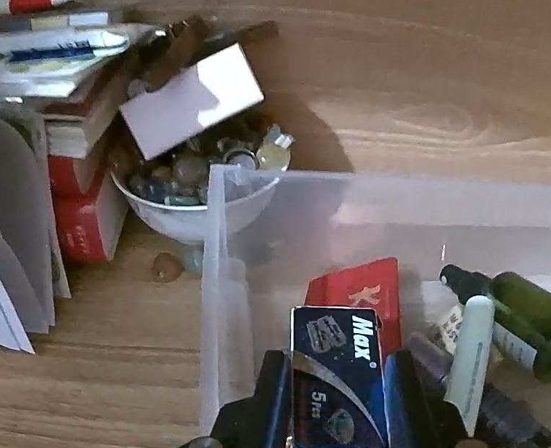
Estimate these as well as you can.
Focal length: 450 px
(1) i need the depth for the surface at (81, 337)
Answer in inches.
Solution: 8.9 inches
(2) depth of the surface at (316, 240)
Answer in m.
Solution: 0.241 meters
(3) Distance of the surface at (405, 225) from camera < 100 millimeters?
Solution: Nope
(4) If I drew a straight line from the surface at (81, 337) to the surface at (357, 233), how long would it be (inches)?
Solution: 6.4 inches
